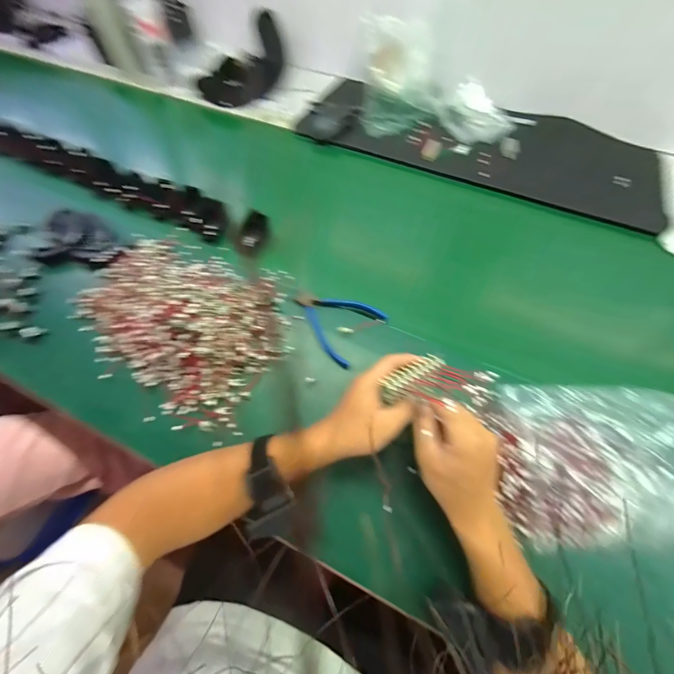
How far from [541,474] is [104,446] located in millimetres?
760

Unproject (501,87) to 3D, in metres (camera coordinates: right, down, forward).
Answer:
(0.440, -0.666, 0.775)

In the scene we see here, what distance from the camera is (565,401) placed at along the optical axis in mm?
365

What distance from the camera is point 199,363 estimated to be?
1.247 ft

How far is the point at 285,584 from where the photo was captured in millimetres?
455

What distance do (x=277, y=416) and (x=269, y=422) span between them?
0.50 inches

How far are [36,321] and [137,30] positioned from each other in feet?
2.326

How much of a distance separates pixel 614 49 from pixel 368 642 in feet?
4.118

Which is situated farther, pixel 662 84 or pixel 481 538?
pixel 662 84

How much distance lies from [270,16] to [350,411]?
105.6 centimetres

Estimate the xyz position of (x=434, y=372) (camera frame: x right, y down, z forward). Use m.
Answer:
(0.104, 0.038, 0.308)

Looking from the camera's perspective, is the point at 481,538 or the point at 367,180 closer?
the point at 481,538

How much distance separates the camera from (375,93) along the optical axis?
2.099ft

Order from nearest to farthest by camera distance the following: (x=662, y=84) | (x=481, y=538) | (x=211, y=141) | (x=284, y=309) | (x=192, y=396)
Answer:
(x=481, y=538), (x=192, y=396), (x=284, y=309), (x=662, y=84), (x=211, y=141)

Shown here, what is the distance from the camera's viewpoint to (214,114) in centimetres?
77.5

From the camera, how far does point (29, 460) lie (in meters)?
0.529

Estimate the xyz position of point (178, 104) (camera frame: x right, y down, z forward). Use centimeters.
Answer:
(-40.5, -59.7, 74.5)

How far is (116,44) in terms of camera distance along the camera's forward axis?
0.738 meters

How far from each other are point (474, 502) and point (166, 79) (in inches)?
43.79

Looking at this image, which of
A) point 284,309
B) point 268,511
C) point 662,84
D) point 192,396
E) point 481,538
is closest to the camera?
point 481,538

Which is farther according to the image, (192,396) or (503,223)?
(503,223)

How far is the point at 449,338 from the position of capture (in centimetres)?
94.0

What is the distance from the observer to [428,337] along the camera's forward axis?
0.972m
